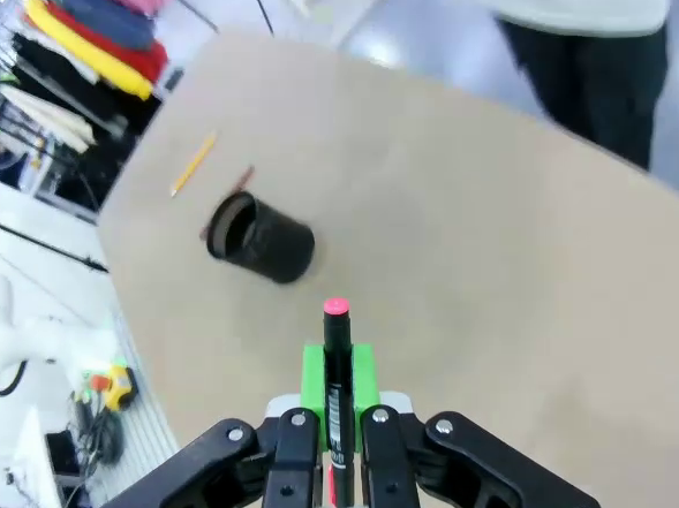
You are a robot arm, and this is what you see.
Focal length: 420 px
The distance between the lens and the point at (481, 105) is 43 cm.
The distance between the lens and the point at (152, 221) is 77 cm.
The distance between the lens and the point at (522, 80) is 147 cm.
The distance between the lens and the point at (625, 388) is 27 cm.
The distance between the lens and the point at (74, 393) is 102 cm.
